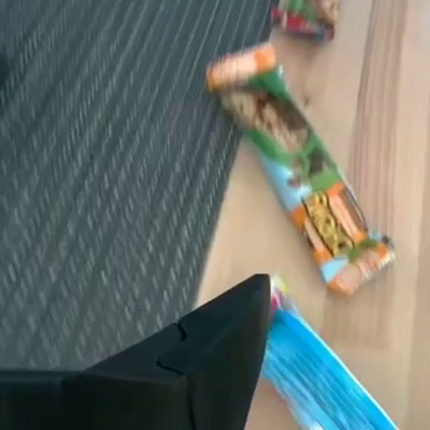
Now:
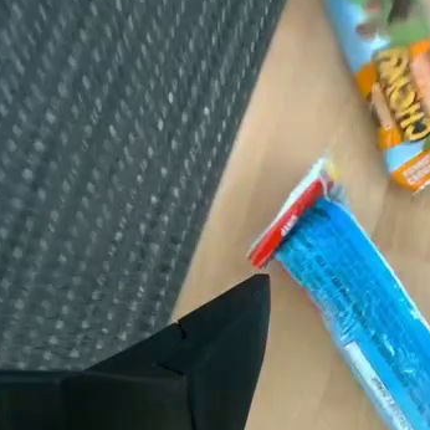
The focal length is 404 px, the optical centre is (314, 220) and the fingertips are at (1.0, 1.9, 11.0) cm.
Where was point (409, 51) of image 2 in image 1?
[326, 194]
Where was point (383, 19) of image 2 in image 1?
[305, 174]
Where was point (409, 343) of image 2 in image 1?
[360, 417]
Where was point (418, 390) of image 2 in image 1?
out of view
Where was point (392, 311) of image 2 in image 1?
[343, 392]
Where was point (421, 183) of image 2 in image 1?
[352, 287]
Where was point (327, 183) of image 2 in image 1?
[279, 297]
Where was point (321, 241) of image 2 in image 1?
[281, 344]
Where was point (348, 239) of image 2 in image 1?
[302, 339]
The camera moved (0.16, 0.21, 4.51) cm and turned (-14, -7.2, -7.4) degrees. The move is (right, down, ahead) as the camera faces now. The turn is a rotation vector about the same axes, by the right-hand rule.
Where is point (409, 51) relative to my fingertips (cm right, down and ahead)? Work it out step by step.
Match in image 1: (326, 194)
Lens distortion: small
Corrected for the turn = (326, 194) rotated by (14, 7.2, 7.4) degrees = (389, 96)
Disparity in y = 96 − 51 = 45 px
Pixels from centre = 96 − 220 = -124 px
Depth = (focal length × move down − pixels from centre × move ahead) / disparity = (404 × 0.21 − (-124) × 4.51) / 45 = (84.84 − (-559.24)) / 45 = 644.08 / 45 = 14.3 cm
Right of the camera = (x − centre x) × depth / focal length = (409 − 314) × 14.3 / 404 = 3.4 cm
Down from the camera = (y − centre y) × depth / focal length = (51 − 220) × 14.3 / 404 = -6.0 cm
From the fingertips = (right, down, depth) − fingertips = (3.4, -6.0, 14.3) − (1.0, 1.9, 11.0) = (2.4, -7.9, 3.3) cm
Is that point where the fingertips would close? no
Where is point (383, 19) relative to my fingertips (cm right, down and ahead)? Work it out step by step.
Match in image 1: (305, 174)
Lens distortion: small
Corrected for the turn = (305, 174) rotated by (14, 7.2, 7.4) degrees = (370, 71)
Disparity in y = 71 − 19 = 52 px
Pixels from centre = 71 − 220 = -149 px
Depth = (focal length × move down − pixels from centre × move ahead) / disparity = (404 × 0.21 − (-149) × 4.51) / 52 = (84.84 − (-671.99)) / 52 = 756.83 / 52 = 14.6 cm
Right of the camera = (x − centre x) × depth / focal length = (383 − 314) × 14.6 / 404 = 2.5 cm
Down from the camera = (y − centre y) × depth / focal length = (19 − 220) × 14.6 / 404 = -7.3 cm
From the fingertips = (right, down, depth) − fingertips = (2.5, -7.3, 14.6) − (1.0, 1.9, 11.0) = (1.5, -9.2, 3.6) cm
Is that point where the fingertips would close? no
